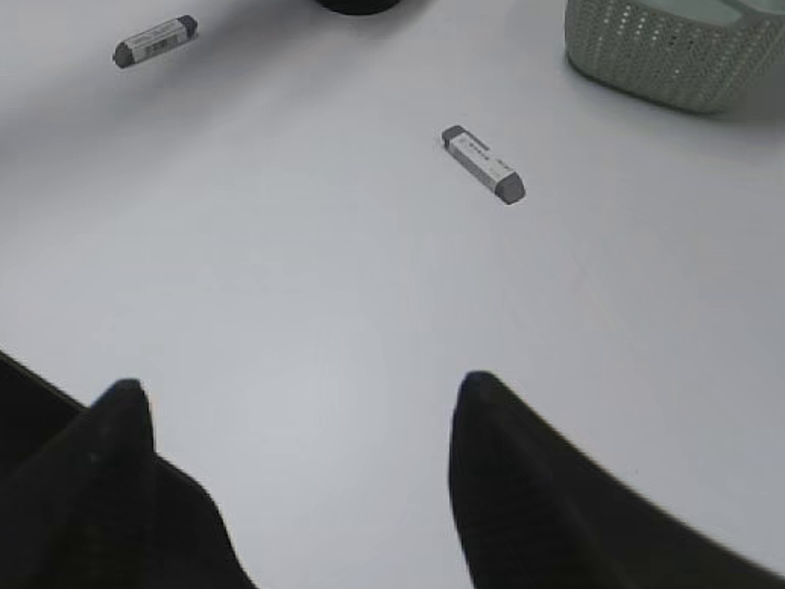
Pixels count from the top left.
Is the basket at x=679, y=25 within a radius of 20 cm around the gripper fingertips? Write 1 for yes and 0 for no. 0
